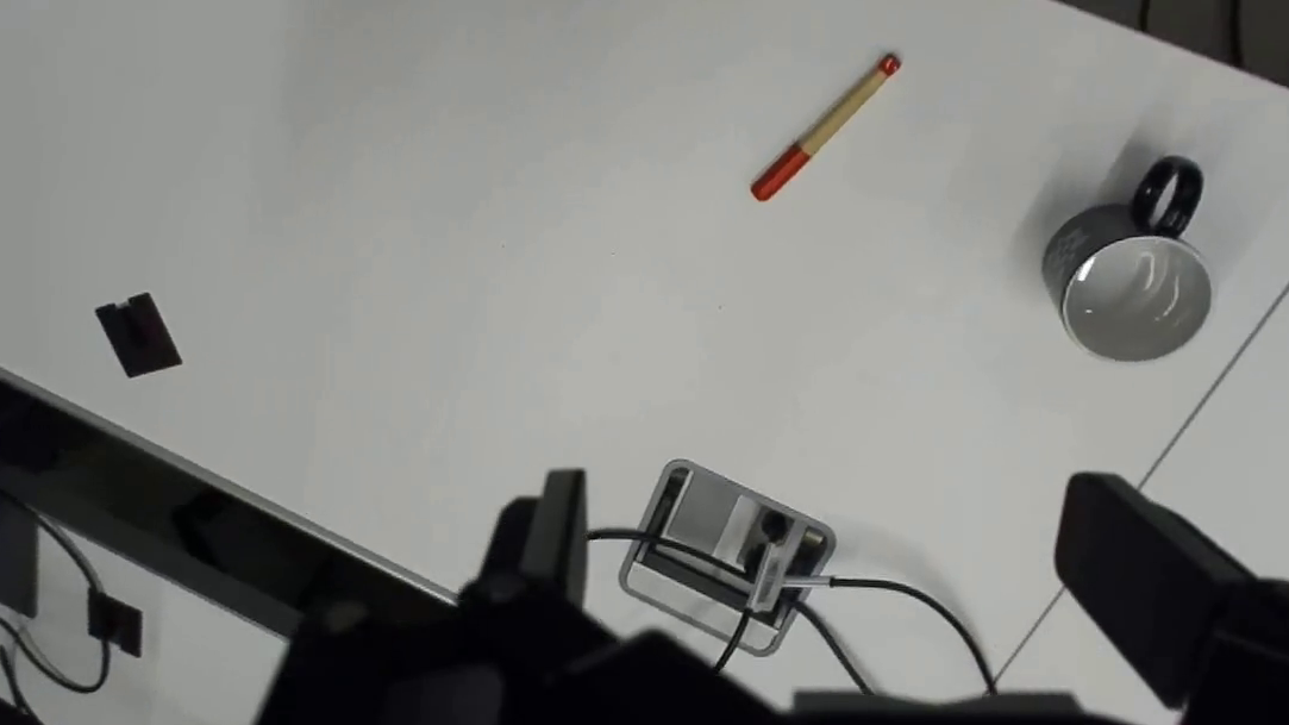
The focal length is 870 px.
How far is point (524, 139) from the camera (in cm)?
70.5
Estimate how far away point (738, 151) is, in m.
0.665
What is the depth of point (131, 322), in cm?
89.2
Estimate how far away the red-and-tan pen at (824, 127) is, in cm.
59.8
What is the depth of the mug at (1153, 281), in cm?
57.1
